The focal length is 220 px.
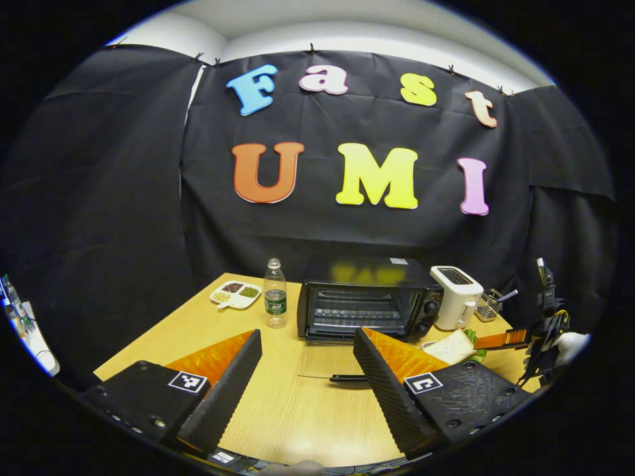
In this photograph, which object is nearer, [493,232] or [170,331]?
[170,331]

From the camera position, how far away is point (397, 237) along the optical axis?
809 millimetres

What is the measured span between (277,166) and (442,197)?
0.710 m

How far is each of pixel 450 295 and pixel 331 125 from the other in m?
0.832

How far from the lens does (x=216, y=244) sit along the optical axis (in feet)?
2.840

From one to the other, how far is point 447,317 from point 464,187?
648 mm

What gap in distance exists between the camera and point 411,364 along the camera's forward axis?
8.6 cm

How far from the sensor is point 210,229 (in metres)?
0.852

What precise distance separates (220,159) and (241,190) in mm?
197

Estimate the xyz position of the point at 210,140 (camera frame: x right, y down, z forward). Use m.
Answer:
(-0.483, -0.508, 0.775)

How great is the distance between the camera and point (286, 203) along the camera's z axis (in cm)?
82.3

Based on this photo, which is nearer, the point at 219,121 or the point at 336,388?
the point at 336,388

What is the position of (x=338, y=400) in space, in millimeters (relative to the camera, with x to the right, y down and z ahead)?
(42, 348, 285)

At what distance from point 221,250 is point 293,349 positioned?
2.035ft

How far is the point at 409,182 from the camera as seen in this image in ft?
2.603

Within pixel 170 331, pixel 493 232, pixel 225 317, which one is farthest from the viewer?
pixel 493 232

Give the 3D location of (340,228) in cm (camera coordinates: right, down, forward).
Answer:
(9.0, -4.3, 82.3)

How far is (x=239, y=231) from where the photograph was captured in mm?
841

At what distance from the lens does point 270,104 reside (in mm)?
762

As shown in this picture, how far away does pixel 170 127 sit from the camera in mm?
643

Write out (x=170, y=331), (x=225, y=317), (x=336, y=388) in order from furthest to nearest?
(x=225, y=317), (x=170, y=331), (x=336, y=388)

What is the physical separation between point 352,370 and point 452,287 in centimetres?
35.0

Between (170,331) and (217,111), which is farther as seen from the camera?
(217,111)
